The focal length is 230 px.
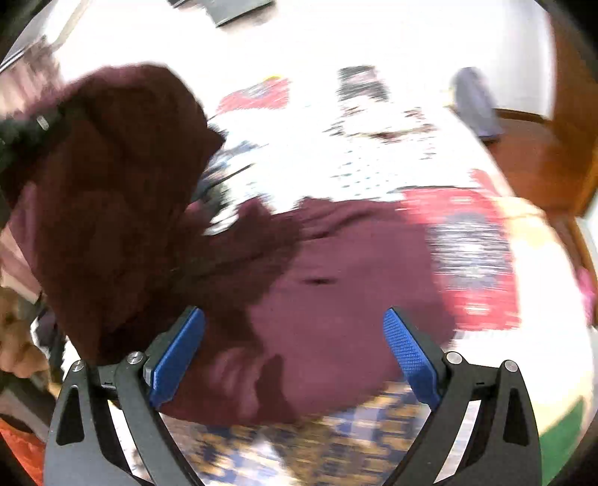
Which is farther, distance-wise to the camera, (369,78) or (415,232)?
(369,78)

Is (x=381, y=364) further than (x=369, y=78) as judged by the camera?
No

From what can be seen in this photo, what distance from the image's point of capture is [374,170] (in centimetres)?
32.7

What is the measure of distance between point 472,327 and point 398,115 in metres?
0.439

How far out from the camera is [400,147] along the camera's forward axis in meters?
0.393

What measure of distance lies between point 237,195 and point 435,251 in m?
0.336

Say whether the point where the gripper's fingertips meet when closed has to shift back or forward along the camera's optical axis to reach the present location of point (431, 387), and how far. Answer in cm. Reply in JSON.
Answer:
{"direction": "back", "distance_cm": 7.3}

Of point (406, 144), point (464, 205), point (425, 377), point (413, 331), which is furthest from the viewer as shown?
point (406, 144)

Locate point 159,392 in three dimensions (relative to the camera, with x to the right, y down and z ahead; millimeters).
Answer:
(-43, 48, 55)

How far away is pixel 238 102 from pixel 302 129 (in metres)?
0.281

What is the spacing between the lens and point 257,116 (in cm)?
57.0

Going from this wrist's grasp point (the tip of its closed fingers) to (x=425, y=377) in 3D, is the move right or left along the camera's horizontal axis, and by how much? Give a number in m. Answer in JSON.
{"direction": "right", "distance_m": 0.046}

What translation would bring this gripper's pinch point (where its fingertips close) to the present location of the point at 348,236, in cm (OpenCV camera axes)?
(6.0, -4.8, 11.3)

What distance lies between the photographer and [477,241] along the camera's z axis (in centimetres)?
21.5

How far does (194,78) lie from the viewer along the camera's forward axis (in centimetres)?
114.2

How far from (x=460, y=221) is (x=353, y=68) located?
1.882 feet

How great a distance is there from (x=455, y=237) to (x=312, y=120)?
0.401 metres

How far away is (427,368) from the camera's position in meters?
0.062

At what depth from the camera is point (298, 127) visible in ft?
1.633

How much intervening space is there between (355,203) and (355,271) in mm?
91

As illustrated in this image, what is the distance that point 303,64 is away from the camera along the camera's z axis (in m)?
1.052

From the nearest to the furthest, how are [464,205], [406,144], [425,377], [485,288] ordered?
1. [425,377]
2. [485,288]
3. [464,205]
4. [406,144]

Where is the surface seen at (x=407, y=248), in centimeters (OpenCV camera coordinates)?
(12.1, 0.1, 22.0)

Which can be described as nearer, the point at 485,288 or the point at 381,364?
the point at 381,364

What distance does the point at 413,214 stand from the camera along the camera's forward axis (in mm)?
272

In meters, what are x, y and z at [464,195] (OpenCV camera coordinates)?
(0.245, -0.074, 0.254)

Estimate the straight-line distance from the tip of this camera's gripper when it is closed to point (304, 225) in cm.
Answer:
14.6
